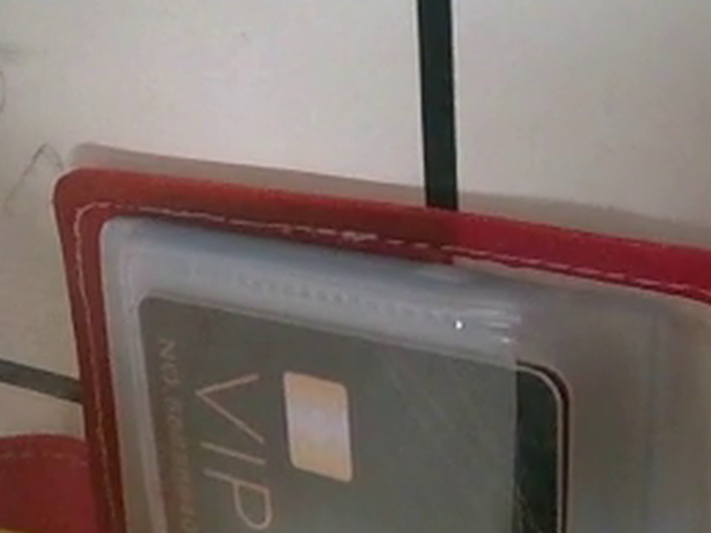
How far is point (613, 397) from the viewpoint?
0.093m

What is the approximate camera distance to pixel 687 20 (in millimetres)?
90

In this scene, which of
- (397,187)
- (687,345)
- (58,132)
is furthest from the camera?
(58,132)

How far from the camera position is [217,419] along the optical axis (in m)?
0.122

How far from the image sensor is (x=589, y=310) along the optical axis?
9.4 cm

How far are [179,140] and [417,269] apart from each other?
0.124 ft

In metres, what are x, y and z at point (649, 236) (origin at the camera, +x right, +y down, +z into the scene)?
(0.026, -0.003, 0.096)

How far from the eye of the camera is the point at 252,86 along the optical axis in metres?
0.121

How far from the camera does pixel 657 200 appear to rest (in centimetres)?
9.5

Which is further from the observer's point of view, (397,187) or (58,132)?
(58,132)

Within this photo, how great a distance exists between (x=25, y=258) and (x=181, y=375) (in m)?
0.043

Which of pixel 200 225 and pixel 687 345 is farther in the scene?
pixel 200 225

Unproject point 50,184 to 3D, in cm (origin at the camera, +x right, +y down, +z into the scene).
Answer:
(-4.0, -1.1, 14.7)

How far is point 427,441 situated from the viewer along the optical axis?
10.4 centimetres

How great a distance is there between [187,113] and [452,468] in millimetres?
53

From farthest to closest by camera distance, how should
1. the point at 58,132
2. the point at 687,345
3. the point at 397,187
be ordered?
the point at 58,132 → the point at 397,187 → the point at 687,345

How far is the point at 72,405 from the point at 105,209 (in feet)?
0.120

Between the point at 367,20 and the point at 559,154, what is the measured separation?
2.4 centimetres

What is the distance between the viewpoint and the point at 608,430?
0.307 ft

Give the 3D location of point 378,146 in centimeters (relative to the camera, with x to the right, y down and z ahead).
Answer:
(0.3, -1.2, 11.2)

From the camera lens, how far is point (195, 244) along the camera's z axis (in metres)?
0.121

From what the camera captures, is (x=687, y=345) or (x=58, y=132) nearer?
(x=687, y=345)
